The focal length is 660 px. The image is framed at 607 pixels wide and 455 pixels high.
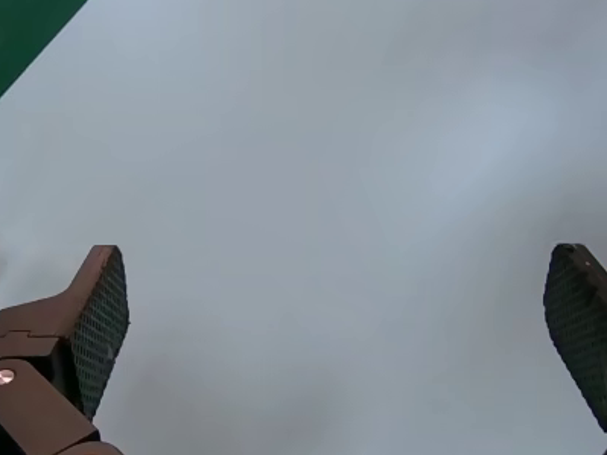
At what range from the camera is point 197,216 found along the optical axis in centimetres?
49.4

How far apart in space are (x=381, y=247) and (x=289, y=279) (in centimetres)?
7.4

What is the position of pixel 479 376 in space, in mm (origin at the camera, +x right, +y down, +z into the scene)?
(126, 107, 479)

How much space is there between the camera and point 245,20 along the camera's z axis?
1.843 ft

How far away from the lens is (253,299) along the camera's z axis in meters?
0.48

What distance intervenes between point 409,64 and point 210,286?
0.852 ft

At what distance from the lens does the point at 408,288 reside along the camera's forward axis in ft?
1.62

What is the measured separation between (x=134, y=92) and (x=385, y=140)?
8.06 inches

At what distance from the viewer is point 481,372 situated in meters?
0.48

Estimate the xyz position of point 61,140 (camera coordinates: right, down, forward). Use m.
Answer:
(-0.186, -0.067, 0.503)

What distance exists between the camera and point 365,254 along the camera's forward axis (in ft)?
1.64

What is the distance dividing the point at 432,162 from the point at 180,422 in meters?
0.28

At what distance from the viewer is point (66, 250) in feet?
1.57

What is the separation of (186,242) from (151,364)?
0.09 meters

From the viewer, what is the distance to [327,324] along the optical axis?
478 millimetres

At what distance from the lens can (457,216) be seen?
521 millimetres

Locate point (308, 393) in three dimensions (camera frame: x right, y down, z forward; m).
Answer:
(0.003, 0.115, 0.458)

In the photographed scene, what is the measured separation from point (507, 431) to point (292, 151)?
0.852ft
